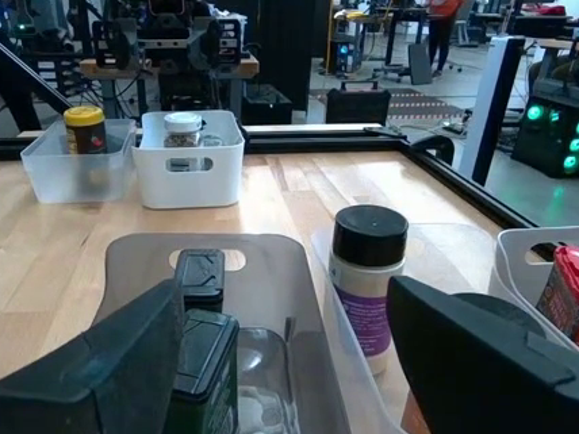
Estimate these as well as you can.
In the real world, how wide is the jar near x=183, y=123 in inches?
=> 1.6 inches.
How far from the camera would you say the jar near x=183, y=123 is in inches?
=> 20.0 inches.
